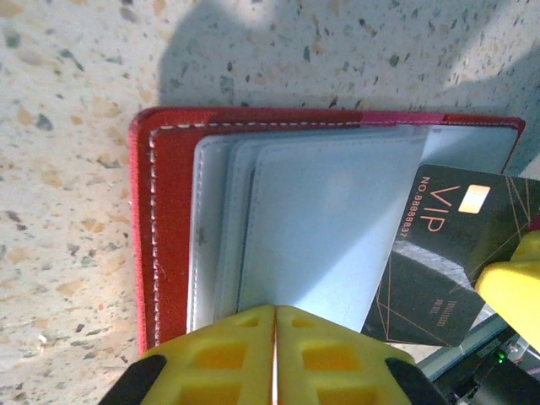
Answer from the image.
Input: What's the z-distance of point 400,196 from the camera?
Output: 0.107 m
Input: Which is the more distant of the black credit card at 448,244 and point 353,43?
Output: the black credit card at 448,244
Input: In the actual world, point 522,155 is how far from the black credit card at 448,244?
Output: 0.089 m
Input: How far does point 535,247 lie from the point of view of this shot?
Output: 0.133 m
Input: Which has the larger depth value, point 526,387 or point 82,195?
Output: point 526,387
